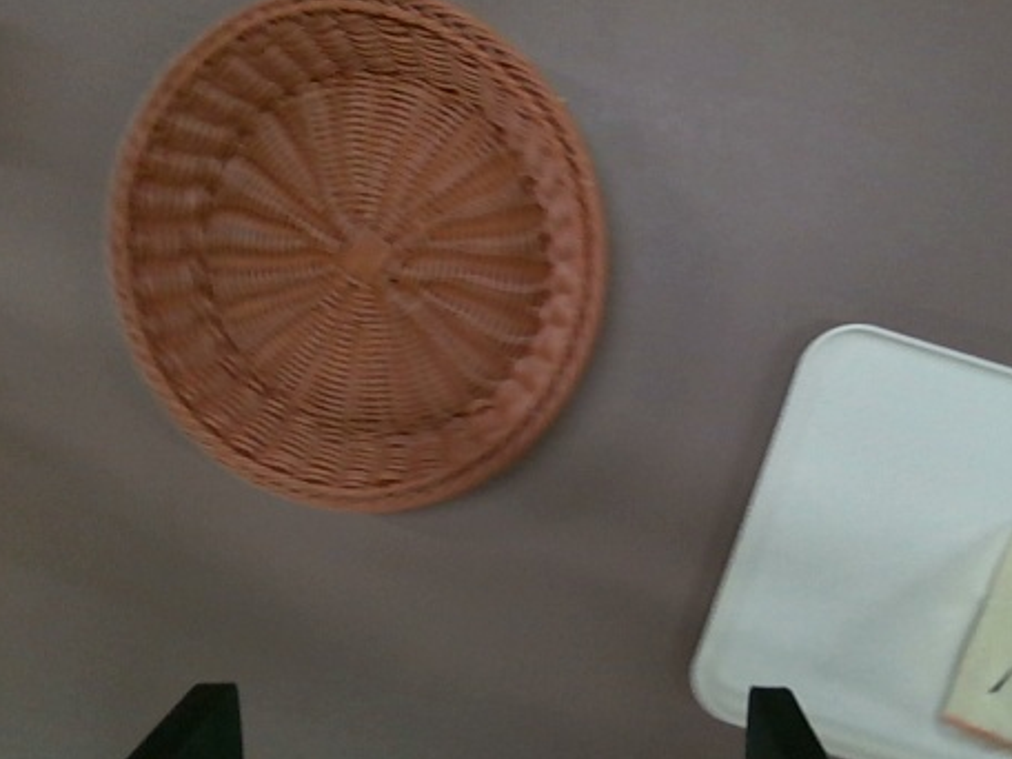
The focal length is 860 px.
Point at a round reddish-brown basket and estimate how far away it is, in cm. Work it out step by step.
Position in the image: (360, 220)
Edges: (112, 248), (604, 248)
Size in pixels = 604 − 112 = 492 px
Physical size ≈ 28.9 cm
Depth = focal length × physical size / size in pixels = 860 × 28.9 / 492 = 50.5 cm
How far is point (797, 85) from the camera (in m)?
0.495
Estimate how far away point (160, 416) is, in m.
0.573
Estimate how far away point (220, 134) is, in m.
0.513
